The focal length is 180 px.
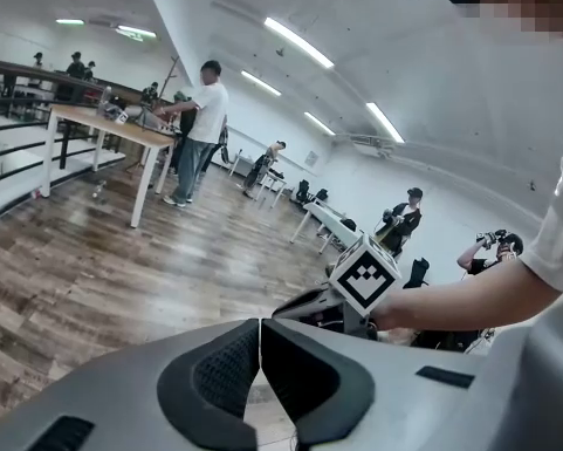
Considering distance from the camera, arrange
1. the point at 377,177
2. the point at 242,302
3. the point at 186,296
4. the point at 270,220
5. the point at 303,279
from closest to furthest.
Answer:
1. the point at 186,296
2. the point at 242,302
3. the point at 303,279
4. the point at 270,220
5. the point at 377,177

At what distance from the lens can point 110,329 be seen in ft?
1.705

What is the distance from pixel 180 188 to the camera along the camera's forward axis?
1918mm

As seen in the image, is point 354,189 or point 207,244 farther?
point 354,189

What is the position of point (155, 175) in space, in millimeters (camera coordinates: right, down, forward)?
(-2058, -860, 2429)

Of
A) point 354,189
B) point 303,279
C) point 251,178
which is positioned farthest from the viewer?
point 354,189

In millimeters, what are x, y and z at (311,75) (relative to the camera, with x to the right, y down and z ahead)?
(912, -3981, 3953)

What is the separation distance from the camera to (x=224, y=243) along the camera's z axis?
6.082 feet

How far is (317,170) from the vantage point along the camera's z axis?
23.656ft

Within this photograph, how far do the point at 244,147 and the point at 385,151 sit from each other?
15.363 feet

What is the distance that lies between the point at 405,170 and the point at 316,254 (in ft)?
12.177

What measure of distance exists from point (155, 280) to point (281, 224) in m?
3.053

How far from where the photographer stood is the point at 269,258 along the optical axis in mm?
2121

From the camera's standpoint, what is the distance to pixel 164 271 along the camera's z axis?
3.421 ft

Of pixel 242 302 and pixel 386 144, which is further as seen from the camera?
pixel 386 144

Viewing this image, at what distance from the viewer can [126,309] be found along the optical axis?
65.7 centimetres

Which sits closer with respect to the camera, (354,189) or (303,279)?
(303,279)

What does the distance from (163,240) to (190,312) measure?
0.726 metres

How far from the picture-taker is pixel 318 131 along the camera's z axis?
21.811 feet

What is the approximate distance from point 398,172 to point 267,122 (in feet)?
15.258

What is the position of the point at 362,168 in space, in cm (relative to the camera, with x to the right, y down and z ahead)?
(278.4, -195.8, 578.0)

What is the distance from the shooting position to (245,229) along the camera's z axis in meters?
2.524

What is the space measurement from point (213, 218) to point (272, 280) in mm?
1168
